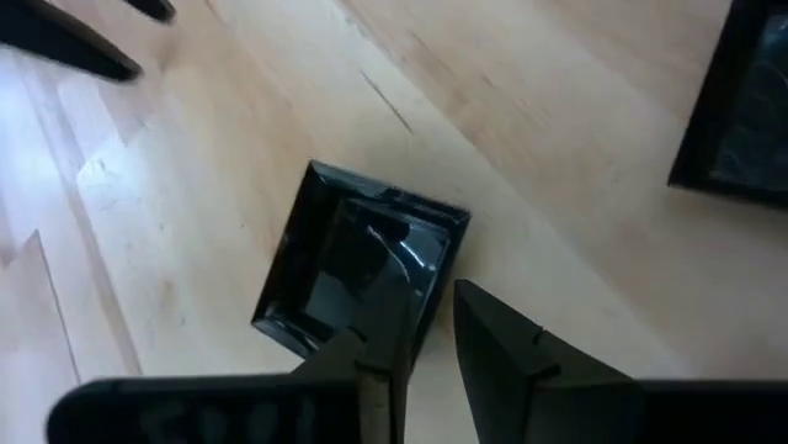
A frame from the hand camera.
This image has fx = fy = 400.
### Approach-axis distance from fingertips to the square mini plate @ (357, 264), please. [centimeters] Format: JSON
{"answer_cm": 3.2}

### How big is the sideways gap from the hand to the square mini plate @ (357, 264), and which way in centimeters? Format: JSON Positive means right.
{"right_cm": -2.4}

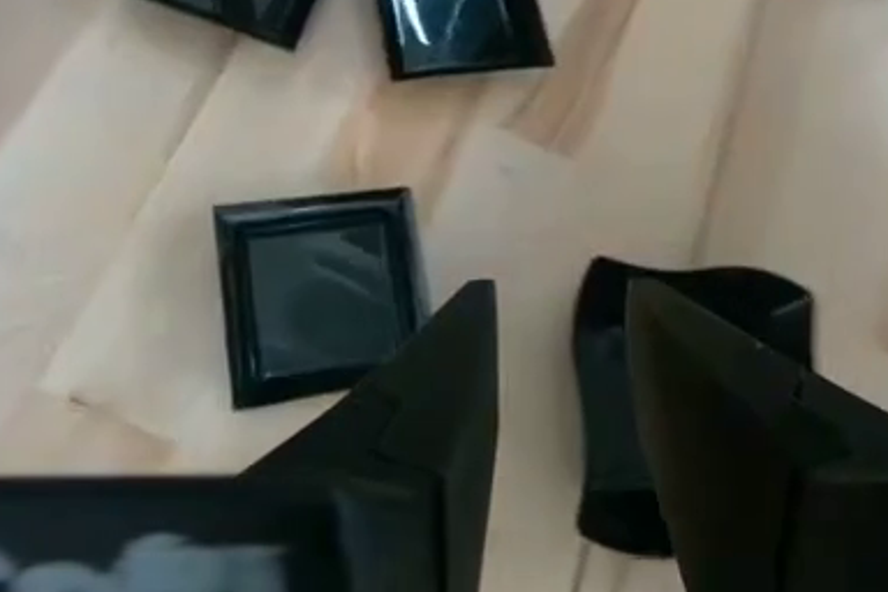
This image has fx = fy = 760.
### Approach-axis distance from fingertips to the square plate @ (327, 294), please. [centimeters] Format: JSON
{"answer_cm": 11.8}

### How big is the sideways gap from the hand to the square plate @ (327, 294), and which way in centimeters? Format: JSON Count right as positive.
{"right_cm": -6.8}

